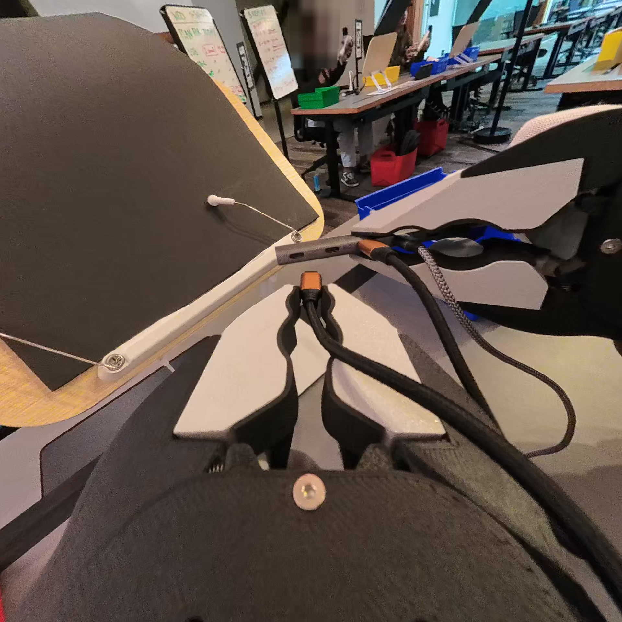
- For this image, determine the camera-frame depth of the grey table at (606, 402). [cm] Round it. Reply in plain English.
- The grey table at (606, 402) is at a depth of 28 centimetres.
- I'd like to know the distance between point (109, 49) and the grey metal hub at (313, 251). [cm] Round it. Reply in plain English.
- The estimated distance from the grey metal hub at (313, 251) to point (109, 49) is 35 centimetres.
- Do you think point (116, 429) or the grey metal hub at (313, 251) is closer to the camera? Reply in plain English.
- Between point (116, 429) and the grey metal hub at (313, 251), the one that comes first in depth is the grey metal hub at (313, 251).
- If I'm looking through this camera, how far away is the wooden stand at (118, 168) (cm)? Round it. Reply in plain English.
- The wooden stand at (118, 168) has a depth from the camera of 23 centimetres.
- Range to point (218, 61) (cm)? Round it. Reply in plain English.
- From the lens, point (218, 61) is about 109 centimetres away.
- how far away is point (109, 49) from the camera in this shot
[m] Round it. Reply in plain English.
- From the viewpoint of this photo, point (109, 49) is 0.28 metres away.
